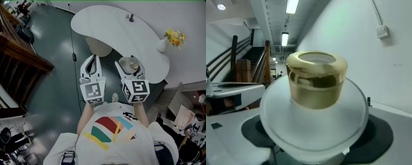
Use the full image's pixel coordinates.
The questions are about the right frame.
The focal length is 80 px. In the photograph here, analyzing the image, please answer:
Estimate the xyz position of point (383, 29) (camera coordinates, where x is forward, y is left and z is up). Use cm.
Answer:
(37.4, -55.4, 35.4)

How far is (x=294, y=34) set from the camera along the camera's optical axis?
266.3 cm

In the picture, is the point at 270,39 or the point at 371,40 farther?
the point at 270,39

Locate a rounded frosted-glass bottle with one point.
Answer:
(314, 125)

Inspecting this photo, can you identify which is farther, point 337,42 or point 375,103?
point 337,42

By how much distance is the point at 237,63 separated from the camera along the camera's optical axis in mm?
861

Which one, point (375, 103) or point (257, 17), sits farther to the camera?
point (257, 17)

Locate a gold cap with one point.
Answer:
(317, 79)

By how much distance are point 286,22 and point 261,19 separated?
77.5 cm

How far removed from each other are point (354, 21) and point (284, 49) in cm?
357.0

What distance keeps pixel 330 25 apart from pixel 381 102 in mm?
1131

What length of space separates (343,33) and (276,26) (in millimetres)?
2209

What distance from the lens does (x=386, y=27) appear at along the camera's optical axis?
0.36 metres

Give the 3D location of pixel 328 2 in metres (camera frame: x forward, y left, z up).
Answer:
(0.872, -0.303, 1.243)

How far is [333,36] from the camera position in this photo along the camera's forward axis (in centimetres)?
98.8

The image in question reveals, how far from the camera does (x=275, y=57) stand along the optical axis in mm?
3929

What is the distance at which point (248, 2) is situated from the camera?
5.378ft

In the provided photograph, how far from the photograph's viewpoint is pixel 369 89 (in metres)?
0.66

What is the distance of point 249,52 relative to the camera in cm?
332.1
